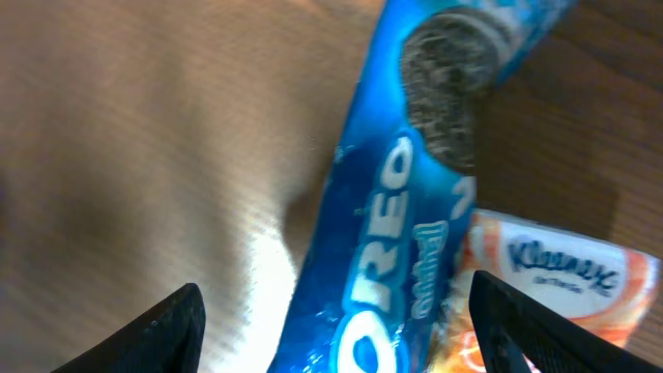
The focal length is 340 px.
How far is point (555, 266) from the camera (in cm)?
9.8
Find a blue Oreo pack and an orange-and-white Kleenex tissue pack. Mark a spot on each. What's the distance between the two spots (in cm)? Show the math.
Blue Oreo pack: pixel (403, 238), depth ≈ 10.1 cm
Orange-and-white Kleenex tissue pack: pixel (548, 280), depth ≈ 10.0 cm
Offset in the image plane ≈ 4.5 cm
Depth offset = 10.1 − 10.0 = 0.1 cm
Total distance = √(offset in the image plane² + depth offset²) = √(4.5² + 0.1²) = 4.5 cm
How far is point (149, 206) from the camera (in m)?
0.147
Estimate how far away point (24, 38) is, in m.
0.153
